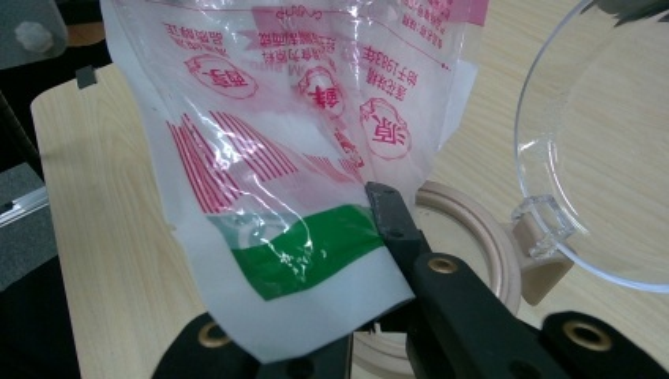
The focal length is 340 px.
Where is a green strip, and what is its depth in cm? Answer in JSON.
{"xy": [286, 264], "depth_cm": 6.8}
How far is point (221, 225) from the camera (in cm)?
7.1
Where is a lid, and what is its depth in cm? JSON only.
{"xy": [594, 106], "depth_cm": 29.5}
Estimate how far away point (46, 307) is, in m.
0.342
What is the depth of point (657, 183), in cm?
24.2
